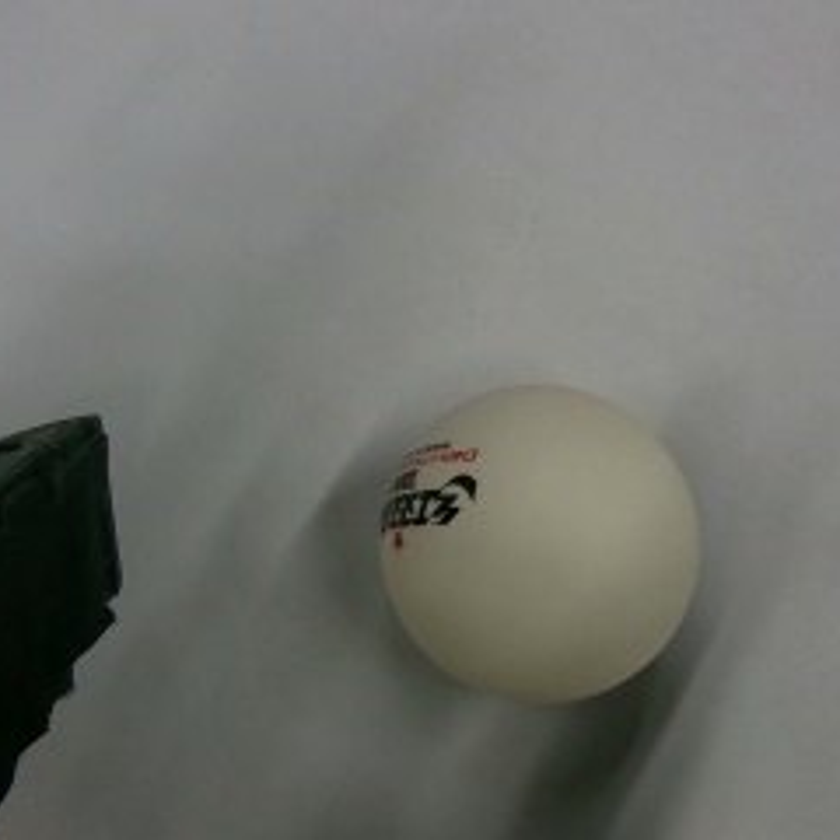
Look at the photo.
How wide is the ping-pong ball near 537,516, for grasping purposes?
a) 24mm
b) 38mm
b

